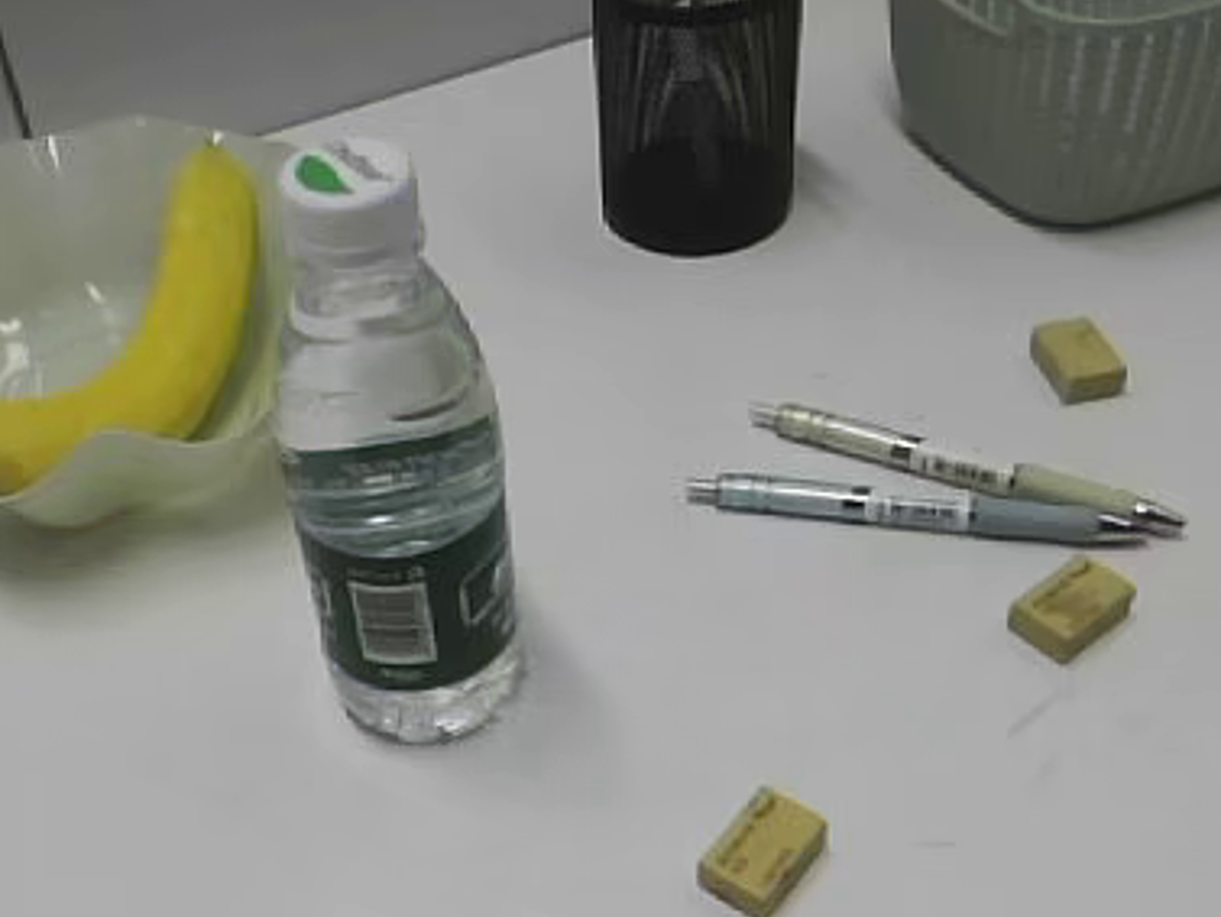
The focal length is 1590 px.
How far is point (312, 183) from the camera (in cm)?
35.7
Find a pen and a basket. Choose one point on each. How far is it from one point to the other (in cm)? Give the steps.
Pen: at (795, 422), depth ≈ 54.5 cm
Basket: at (1099, 82), depth ≈ 56.5 cm
Gap across the image ≈ 16.4 cm
Depth gap = 56.5 - 54.5 = 2.0 cm
Total distance = √(gap across the image² + depth gap²) = √(16.4² + 2.0²) = 16.5 cm
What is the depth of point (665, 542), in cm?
51.8
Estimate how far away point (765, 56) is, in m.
0.577
